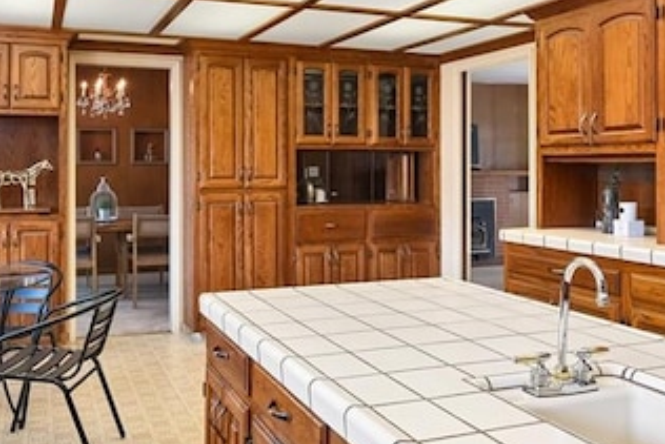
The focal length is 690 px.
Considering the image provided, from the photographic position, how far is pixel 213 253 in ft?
17.0

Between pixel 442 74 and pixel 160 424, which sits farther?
pixel 442 74

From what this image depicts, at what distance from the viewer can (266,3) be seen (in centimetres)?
393

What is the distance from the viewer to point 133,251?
6295 mm

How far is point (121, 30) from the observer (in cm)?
468

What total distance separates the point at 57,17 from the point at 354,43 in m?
2.20

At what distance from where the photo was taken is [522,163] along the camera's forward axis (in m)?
8.65

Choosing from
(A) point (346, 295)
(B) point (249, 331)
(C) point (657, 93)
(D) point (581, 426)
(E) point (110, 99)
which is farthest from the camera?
(E) point (110, 99)

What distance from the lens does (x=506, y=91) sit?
844cm

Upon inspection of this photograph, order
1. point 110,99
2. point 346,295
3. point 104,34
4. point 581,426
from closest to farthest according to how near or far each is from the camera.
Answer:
1. point 581,426
2. point 346,295
3. point 104,34
4. point 110,99

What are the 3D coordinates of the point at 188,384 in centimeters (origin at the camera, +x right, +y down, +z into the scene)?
(-89, 97, 426)

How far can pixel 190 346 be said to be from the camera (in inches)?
202

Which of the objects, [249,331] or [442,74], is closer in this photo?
[249,331]

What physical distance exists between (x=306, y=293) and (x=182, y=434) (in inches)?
60.9

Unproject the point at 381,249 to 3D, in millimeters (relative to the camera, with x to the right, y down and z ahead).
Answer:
(393, 211, 5817)

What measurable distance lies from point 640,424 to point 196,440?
95.0 inches

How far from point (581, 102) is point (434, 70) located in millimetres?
2216

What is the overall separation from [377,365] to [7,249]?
393cm

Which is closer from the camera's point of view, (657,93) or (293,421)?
(293,421)

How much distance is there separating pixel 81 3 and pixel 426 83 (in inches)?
121

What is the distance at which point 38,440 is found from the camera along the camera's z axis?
131 inches

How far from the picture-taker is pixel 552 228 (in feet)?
14.4

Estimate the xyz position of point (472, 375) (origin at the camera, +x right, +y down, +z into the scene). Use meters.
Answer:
(0.28, 0.31, 1.48)
